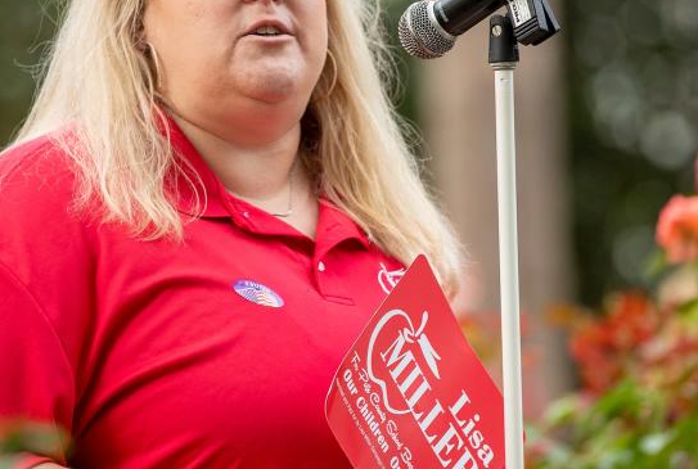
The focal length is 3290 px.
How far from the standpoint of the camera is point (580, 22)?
84.3 ft

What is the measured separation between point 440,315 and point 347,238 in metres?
0.55

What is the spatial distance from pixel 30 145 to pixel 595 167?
21.5 meters

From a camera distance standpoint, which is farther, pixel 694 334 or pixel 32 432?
pixel 694 334

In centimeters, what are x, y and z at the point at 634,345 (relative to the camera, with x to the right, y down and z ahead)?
(67, 26, 777)

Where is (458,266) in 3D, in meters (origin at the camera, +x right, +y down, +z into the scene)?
(0.18, 0.05, 5.41)

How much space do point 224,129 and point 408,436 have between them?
732 millimetres

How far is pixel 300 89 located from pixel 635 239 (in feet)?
70.4

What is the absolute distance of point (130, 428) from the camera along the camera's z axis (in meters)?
4.16

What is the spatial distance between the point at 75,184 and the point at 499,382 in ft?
13.6

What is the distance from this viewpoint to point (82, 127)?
4.69 metres

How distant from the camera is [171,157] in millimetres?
4607

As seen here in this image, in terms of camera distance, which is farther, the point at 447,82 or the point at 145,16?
the point at 447,82

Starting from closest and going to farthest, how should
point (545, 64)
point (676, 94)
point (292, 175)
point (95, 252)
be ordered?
point (95, 252)
point (292, 175)
point (545, 64)
point (676, 94)

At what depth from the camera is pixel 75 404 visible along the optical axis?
4.15 meters

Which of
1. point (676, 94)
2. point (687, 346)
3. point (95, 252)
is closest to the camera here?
point (95, 252)

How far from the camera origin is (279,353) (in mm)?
4225

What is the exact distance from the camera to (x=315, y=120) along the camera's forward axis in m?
5.36

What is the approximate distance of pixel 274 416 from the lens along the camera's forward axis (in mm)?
4160

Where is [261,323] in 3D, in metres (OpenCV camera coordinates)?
(-0.11, 0.11, 4.26)

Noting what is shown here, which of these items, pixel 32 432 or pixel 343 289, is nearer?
pixel 32 432

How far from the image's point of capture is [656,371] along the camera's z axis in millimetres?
6994

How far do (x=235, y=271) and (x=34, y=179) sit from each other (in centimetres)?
30
